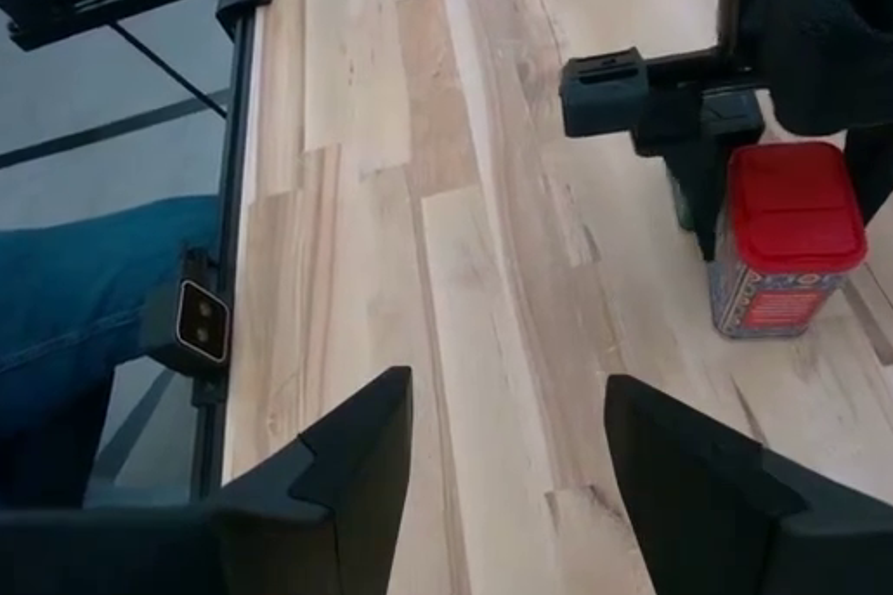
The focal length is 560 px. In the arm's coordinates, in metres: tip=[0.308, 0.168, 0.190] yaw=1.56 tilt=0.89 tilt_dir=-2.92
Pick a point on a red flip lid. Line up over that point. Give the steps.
Red flip lid: at (791, 235)
Spot straight below the gripper: (590, 522)
Error right in the picture ≈ 0.099 m
Error up in the picture ≈ 0.099 m
Picture right, in the arm's axes = (cos(yaw), sin(yaw)) = (cos(1.56), sin(1.56)) = (0.011, 1.000)
Picture up, in the arm's axes = (-sin(yaw), cos(yaw)) = (-1.000, 0.011)
Move = error right × picture right + error up × picture up = 0.099 × (0.011, 1.000) + 0.099 × (-1.000, 0.011) = (-0.098, 0.100) m
New position = tip + move = (0.308, 0.168) + (-0.098, 0.100) = (0.210, 0.268) m
Distance to move = √((-0.098)² + 0.100²) = 0.140 m
Lined up to begin with (within 0.02 m)? 0.140 ≥ 0.02, so no
